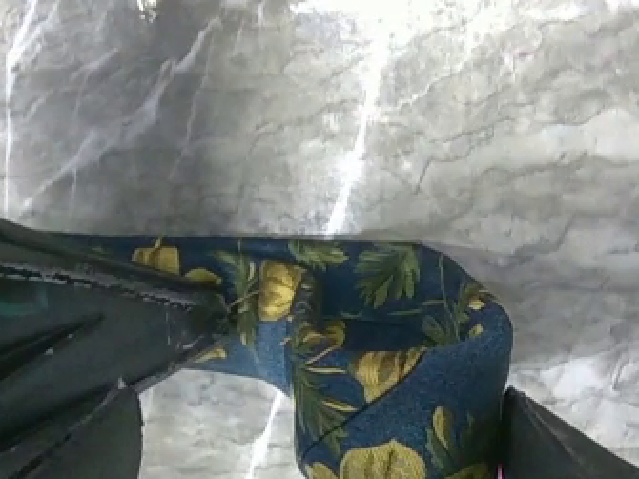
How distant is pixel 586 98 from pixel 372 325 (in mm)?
66

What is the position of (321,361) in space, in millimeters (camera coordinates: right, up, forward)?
(0, -23, 143)

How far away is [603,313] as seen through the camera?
167 millimetres

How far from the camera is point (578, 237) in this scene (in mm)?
165

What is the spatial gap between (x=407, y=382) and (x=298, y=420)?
25 millimetres

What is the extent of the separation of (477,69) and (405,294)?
0.170 ft

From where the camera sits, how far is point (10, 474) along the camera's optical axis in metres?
0.10

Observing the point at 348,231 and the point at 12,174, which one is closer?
the point at 348,231

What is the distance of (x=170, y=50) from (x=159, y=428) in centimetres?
11.6

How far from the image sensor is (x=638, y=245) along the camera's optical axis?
0.16 m

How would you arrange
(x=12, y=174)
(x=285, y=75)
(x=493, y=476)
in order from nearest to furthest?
1. (x=493, y=476)
2. (x=285, y=75)
3. (x=12, y=174)

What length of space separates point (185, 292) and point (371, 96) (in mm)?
66

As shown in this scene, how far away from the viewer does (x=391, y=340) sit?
0.506 ft

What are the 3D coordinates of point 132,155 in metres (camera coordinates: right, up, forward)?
(-0.051, 0.023, 0.211)

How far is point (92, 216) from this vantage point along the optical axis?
0.22m

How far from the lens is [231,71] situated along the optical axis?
0.625 feet

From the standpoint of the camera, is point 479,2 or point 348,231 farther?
point 348,231

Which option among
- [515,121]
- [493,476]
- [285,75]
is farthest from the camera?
[285,75]

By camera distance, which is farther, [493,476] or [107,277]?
[107,277]

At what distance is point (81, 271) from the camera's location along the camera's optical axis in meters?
0.17

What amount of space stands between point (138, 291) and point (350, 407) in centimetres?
6.9

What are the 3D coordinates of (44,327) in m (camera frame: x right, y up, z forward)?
(-0.063, -0.020, 0.172)

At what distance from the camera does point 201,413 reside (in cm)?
22.7
